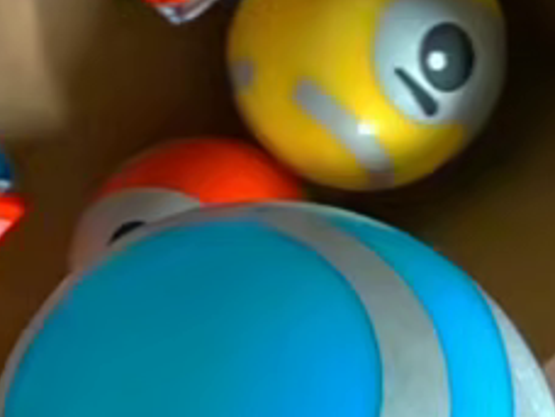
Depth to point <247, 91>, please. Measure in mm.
159
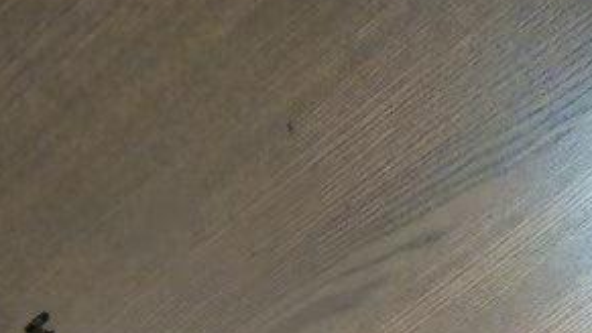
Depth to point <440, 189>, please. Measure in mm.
297
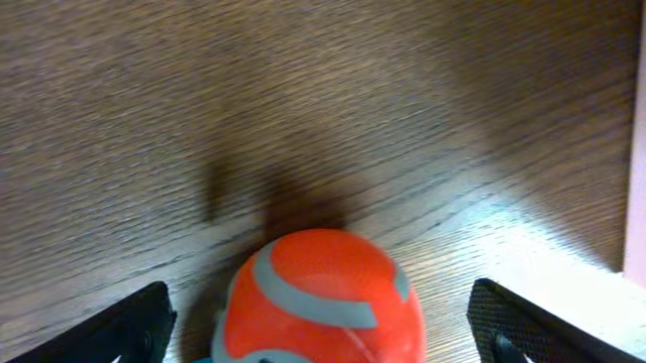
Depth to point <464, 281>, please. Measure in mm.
134
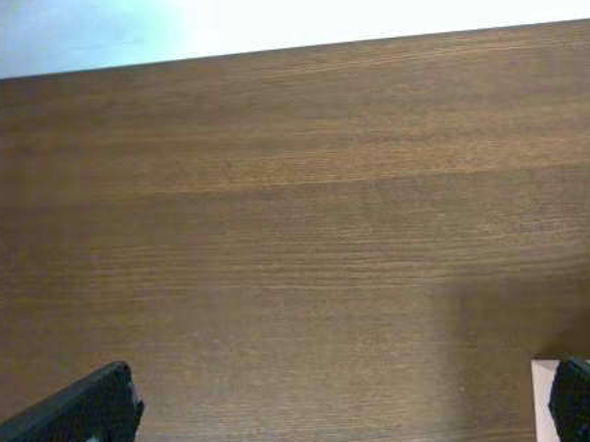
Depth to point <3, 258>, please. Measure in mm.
496
